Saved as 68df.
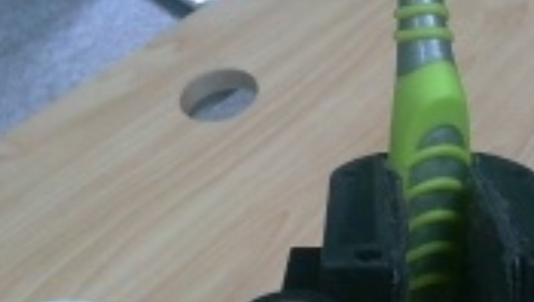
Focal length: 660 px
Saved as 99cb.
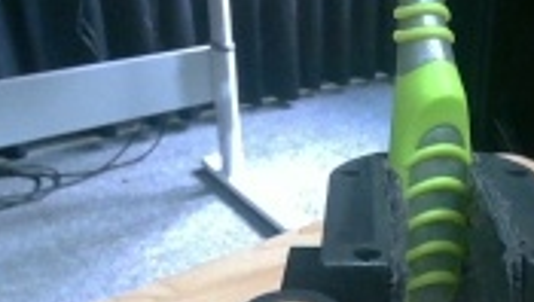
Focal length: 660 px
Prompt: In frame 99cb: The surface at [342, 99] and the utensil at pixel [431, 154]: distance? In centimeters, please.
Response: About 248.8 cm.

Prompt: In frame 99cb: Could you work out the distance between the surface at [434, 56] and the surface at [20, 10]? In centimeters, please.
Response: About 194.7 cm.

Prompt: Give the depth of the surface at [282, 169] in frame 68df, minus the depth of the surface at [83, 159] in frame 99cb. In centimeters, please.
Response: -173.5 cm.

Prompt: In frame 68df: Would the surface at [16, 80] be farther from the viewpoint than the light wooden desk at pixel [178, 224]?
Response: Yep.

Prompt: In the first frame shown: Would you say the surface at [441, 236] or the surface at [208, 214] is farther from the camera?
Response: The surface at [208, 214].

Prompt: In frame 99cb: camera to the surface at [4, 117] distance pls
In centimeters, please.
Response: About 159.7 cm.

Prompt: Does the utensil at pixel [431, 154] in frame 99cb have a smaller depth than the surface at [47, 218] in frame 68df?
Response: Yep.

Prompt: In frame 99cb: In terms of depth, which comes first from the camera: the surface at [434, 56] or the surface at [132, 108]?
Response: The surface at [434, 56].

